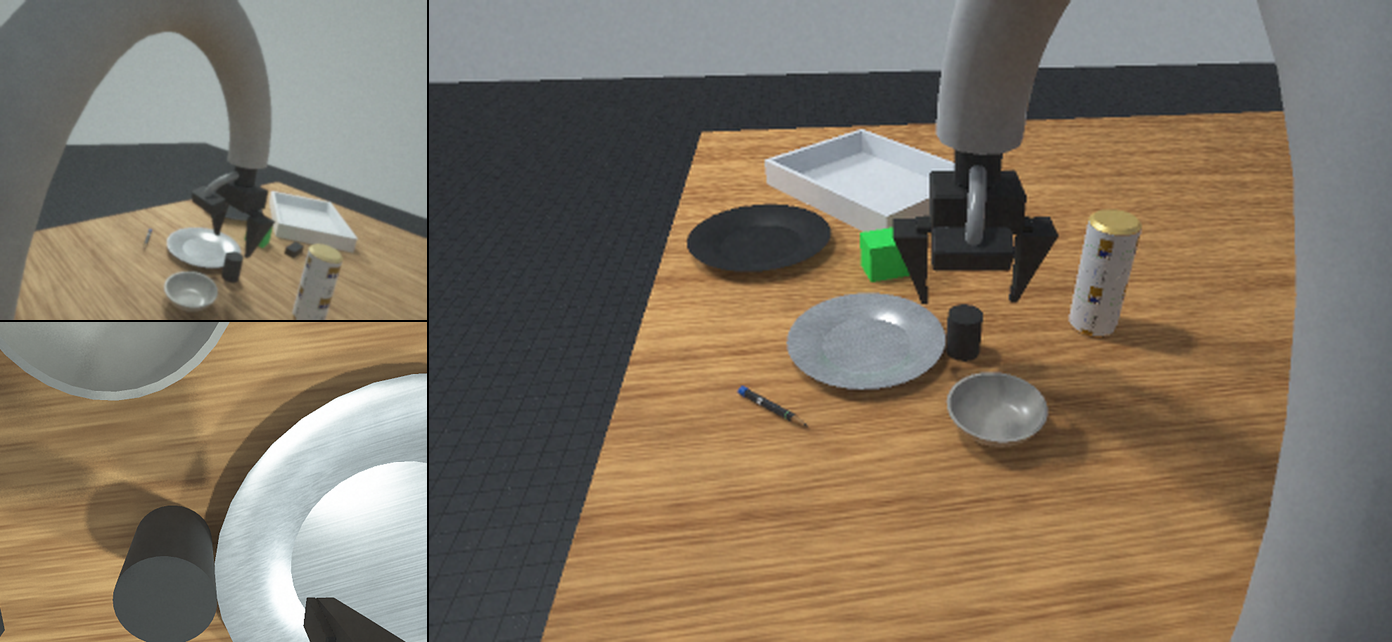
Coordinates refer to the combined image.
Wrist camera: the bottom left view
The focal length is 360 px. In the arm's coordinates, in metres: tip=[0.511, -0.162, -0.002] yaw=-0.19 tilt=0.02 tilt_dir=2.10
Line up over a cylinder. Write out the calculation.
Cylinder: pixel (167, 578)
Spot straight below the gripper: (163, 564)
Error right in the picture ≈ 0.001 m
Error up in the picture ≈ -0.005 m
Picture right, in the arm's axes = (cos(yaw), sin(yaw)) = (cos(-0.19), sin(-0.19)) = (0.982, -0.189)
Picture up, in the arm's axes = (-sin(yaw), cos(yaw)) = (0.189, 0.982)
Move = error right * picture right + error up * picture up = 0.001 * (0.982, -0.189) + (-0.005) * (0.189, 0.982) = (0.000, -0.005) m
New position = tip + move = (0.511, -0.162) + (0.000, -0.005) = (0.511, -0.167) m
Distance to move = sqrt(0.000^2 + (-0.005)^2) = 0.005 m
Lined up to begin with (within 0.02 m)? 0.005 < 0.02, so yes
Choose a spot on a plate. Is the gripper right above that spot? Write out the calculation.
Plate: pixel (332, 524)
Spot straight below the gripper: (163, 564)
Error right in the picture ≈ 0.072 m
Error up in the picture ≈ -0.004 m
Picture right, in the arm's axes = (cos(yaw), sin(yaw)) = (cos(-0.19), sin(-0.19)) = (0.982, -0.189)
Picture up, in the arm's axes = (-sin(yaw), cos(yaw)) = (0.189, 0.982)
Move = error right * picture right + error up * picture up = 0.072 * (0.982, -0.189) + (-0.004) * (0.189, 0.982) = (0.070, -0.018) m
New position = tip + move = (0.511, -0.162) + (0.070, -0.018) = (0.581, -0.180) m
Distance to move = sqrt(0.070^2 + (-0.018)^2) = 0.072 m
Lined up (within 0.02 m)? 0.072 >= 0.02, so no
